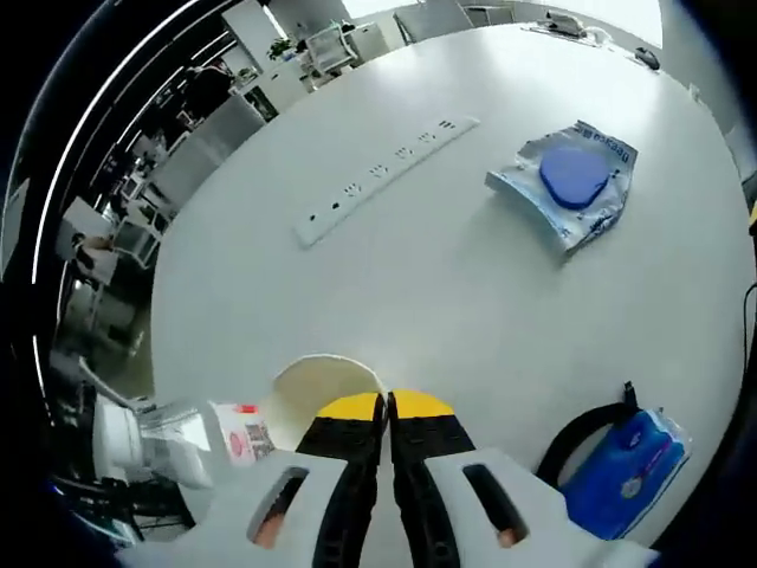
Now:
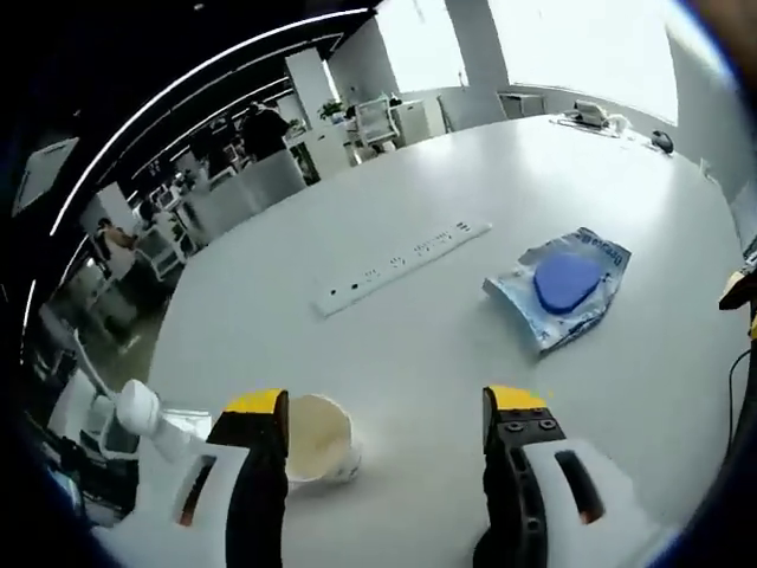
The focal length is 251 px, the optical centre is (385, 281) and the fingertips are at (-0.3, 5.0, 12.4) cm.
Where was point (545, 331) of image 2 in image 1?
[565, 228]
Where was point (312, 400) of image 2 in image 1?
[319, 362]
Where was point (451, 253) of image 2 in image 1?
[438, 153]
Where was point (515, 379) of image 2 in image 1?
[543, 284]
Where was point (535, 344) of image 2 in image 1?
[558, 243]
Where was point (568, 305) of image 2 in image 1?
[583, 201]
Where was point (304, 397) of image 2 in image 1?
[307, 359]
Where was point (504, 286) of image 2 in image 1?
[511, 181]
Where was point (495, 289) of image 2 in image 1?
[502, 183]
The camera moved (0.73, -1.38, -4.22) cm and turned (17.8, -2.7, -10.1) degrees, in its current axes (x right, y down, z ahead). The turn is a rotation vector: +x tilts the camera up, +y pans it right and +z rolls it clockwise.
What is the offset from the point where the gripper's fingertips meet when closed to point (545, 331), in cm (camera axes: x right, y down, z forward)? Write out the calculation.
Match in image 1: (565, 228)
Lens distortion: too large to triangulate
Depth ≈ 21.4 cm
Right of the camera ≈ 16.2 cm
Down from the camera ≈ 5.1 cm
Offset = (right, down, depth) - fingertips = (16.2, 5.1, 21.4) - (-0.3, 5.0, 12.4) = (16.5, 0.1, 9.0) cm
Between the fingers? no
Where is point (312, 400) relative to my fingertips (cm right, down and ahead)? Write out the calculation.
Match in image 1: (319, 362)
Lens distortion: too large to triangulate
Depth ≈ 15.8 cm
Right of the camera ≈ -5.2 cm
Down from the camera ≈ 8.5 cm
Offset = (right, down, depth) - fingertips = (-5.2, 8.5, 15.8) - (-0.3, 5.0, 12.4) = (-4.9, 3.5, 3.4) cm
Between the fingers? no
